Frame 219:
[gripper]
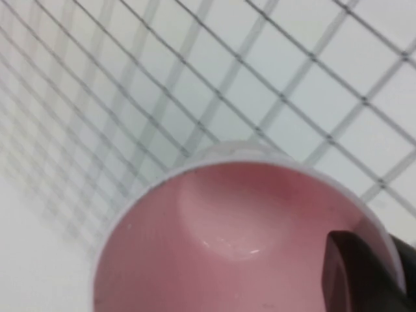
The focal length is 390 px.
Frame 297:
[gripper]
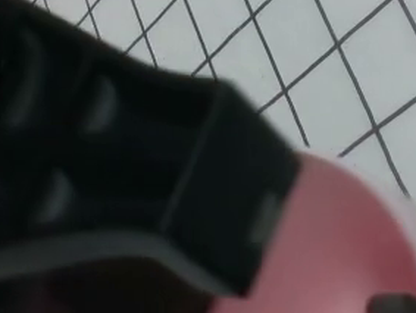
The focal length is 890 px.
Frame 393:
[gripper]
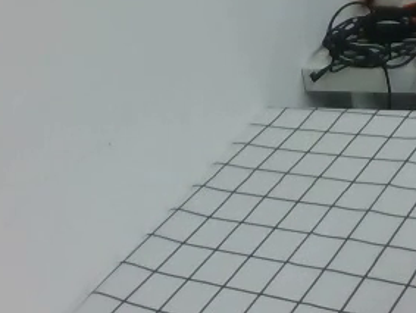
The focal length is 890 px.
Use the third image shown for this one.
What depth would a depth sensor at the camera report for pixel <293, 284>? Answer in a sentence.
Measured from the camera, pixel <293, 284> is 78.3cm away.
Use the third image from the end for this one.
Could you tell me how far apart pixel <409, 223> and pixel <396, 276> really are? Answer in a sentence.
The actual distance between pixel <409, 223> and pixel <396, 276> is close to 21.3cm.
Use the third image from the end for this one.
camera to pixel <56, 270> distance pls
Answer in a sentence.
The depth of pixel <56, 270> is 51.8cm.
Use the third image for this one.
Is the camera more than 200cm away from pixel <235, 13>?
nope
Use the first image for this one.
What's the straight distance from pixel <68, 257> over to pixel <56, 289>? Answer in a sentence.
The straight-line distance between pixel <68, 257> and pixel <56, 289> is 4.2cm.
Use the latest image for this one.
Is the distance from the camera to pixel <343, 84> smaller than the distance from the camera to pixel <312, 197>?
nope
